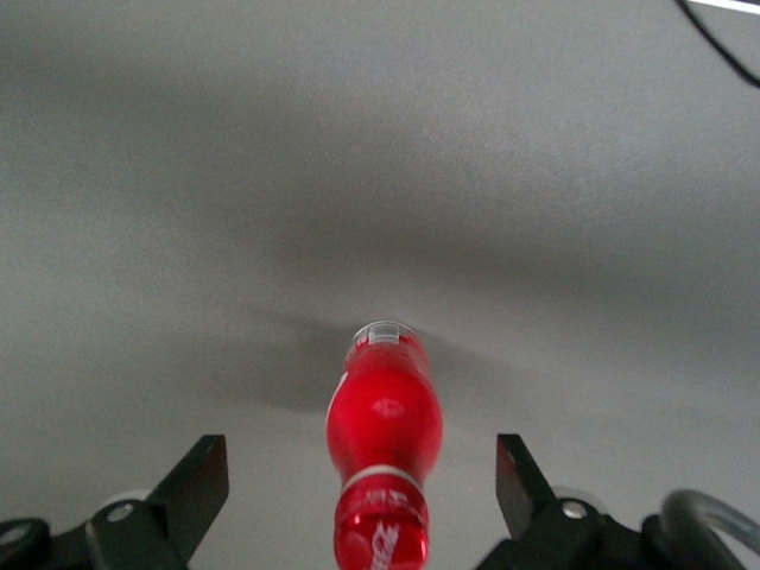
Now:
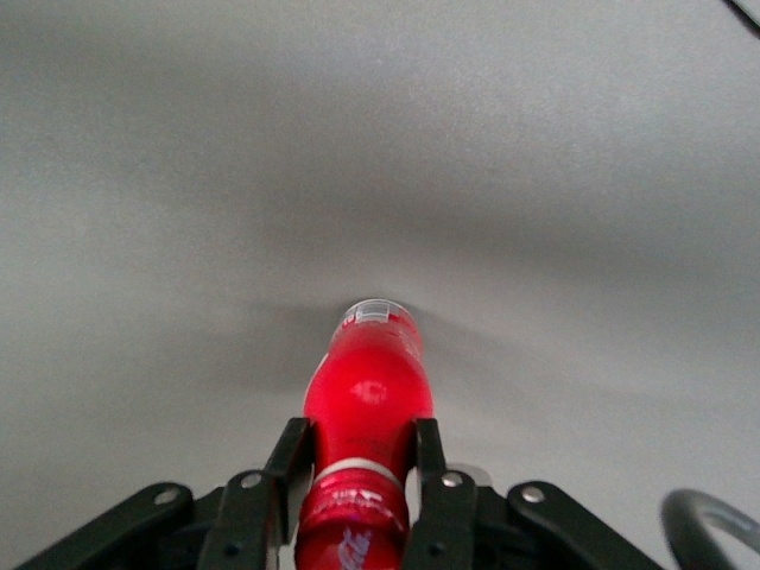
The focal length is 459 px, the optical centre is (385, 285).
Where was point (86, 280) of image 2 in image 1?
[112, 300]
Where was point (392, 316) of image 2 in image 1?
[402, 338]
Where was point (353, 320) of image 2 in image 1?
[366, 341]
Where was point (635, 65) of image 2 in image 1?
[635, 107]
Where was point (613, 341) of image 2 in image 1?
[614, 365]
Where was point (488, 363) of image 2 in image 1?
[494, 385]
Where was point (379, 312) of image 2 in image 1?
[390, 334]
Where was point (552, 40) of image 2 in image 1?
[557, 83]
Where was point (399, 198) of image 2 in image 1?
[412, 227]
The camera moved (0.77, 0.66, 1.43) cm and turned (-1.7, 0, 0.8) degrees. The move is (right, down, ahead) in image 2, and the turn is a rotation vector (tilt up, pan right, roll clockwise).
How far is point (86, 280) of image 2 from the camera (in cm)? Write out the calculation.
Same point in image 1: (112, 300)
Lens distortion: small
Without the rotation = (112, 300) rotated by (1.7, 0, -0.8) degrees = (112, 290)
Parallax in x = 112 - 86 = 26 px
Pixels from centre = 112 - 385 = -273 px
Depth = (focal length × move right - pixels from centre × move ahead) / parallax = (459 × 0.77 - (-273) × 1.43) / 26 = (353.43 - (-390.39)) / 26 = 743.82 / 26 = 28.6 cm
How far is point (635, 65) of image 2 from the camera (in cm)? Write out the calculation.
Same point in image 1: (635, 107)
Lens distortion: small
Without the rotation = (635, 107) rotated by (1.7, 0, -0.8) degrees = (635, 88)
Parallax in y = 88 - 65 = 23 px
Pixels from centre = 88 - 285 = -197 px
Depth = (focal length × move down - pixels from centre × move ahead) / parallax = (459 × 0.66 - (-197) × 1.43) / 23 = (302.94 - (-281.71)) / 23 = 584.65 / 23 = 25.4 cm
